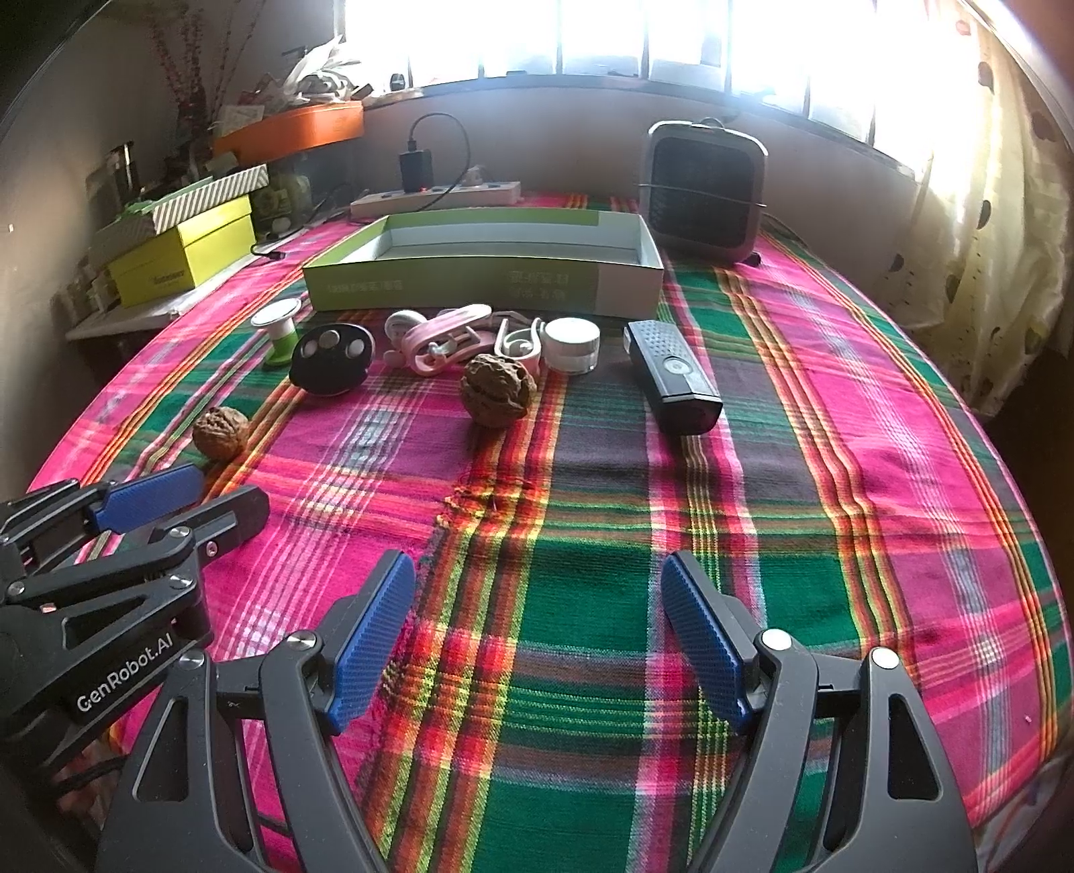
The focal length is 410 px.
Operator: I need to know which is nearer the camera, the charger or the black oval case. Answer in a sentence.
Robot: Measured from the camera, the closer of the charger and the black oval case is the black oval case.
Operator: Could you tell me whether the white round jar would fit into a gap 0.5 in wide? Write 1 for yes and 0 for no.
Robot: 0
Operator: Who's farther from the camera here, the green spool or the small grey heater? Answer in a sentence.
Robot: When the green spool and the small grey heater are compared by camera distance, the farther is the small grey heater.
